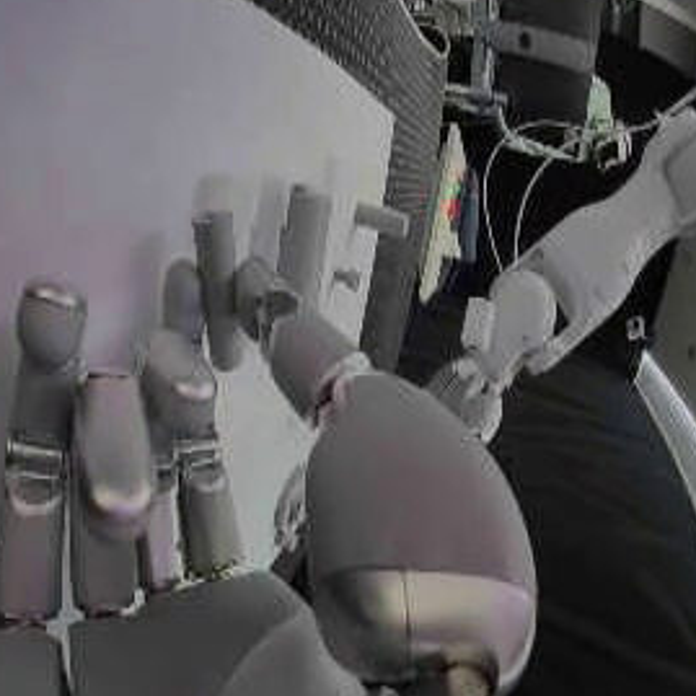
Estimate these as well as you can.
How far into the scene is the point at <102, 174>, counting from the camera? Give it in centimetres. 8.5 cm
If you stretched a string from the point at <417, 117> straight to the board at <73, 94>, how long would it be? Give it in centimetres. 45.4 cm
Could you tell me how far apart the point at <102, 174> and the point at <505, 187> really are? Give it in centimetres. 231.5 cm
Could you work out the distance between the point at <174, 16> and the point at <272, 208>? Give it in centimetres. 9.3 cm
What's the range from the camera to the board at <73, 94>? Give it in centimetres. 6.9 cm
